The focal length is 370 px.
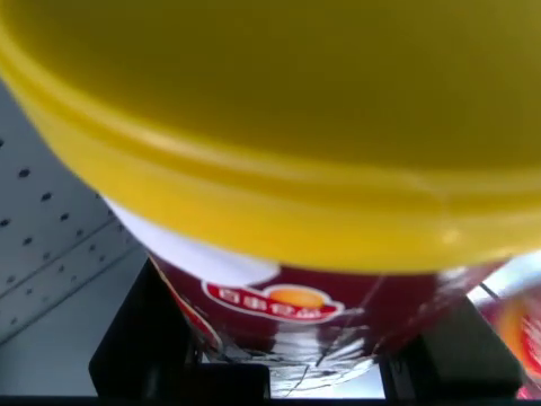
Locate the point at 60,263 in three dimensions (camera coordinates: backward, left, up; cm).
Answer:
(-24.9, 14.6, -4.2)

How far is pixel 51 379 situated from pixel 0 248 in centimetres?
11.6

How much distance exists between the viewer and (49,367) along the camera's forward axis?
260 millimetres

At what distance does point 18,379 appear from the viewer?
0.833 feet

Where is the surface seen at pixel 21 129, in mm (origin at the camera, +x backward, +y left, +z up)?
(-159, 111, 33)

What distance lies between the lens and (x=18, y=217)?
194mm

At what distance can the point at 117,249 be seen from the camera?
290mm

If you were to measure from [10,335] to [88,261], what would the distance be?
0.263ft

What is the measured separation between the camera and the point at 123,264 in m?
0.302

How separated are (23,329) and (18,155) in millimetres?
173

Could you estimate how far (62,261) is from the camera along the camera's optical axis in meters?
0.250

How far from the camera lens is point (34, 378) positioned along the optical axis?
10.06 inches

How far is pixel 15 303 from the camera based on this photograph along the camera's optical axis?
24.5cm

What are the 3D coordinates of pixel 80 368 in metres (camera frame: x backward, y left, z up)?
(-0.262, 0.139, -0.121)

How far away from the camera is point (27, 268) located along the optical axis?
0.753ft
